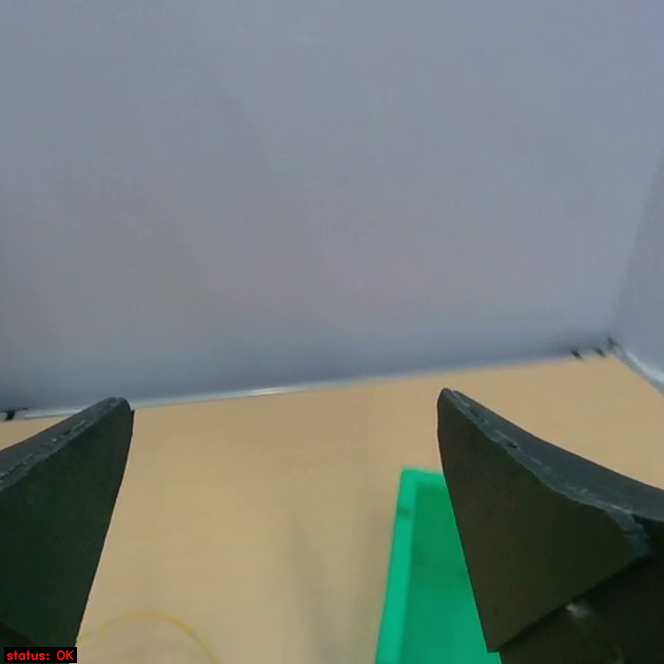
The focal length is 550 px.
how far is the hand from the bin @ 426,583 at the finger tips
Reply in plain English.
Measured from the fingertips, the bin @ 426,583 is 247 millimeters away.

